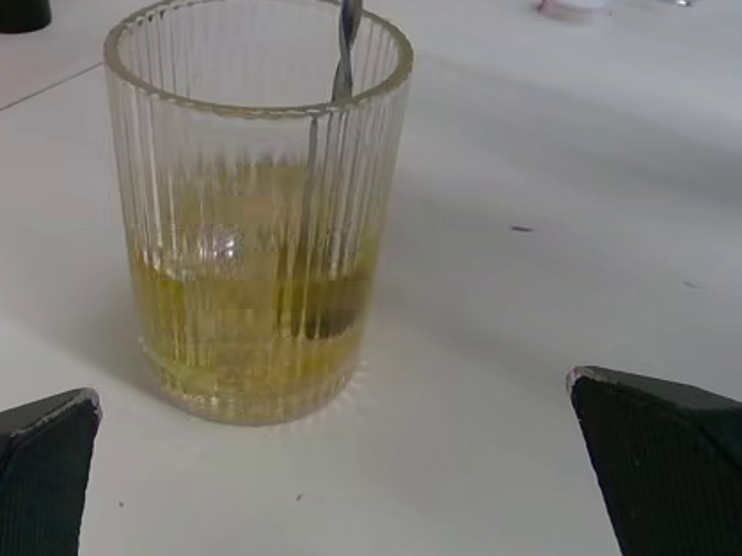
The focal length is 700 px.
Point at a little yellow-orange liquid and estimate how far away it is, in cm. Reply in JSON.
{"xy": [254, 301], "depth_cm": 16.4}
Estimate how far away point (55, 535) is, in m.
0.083
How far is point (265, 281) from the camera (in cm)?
16.0
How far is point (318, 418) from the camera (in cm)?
19.8
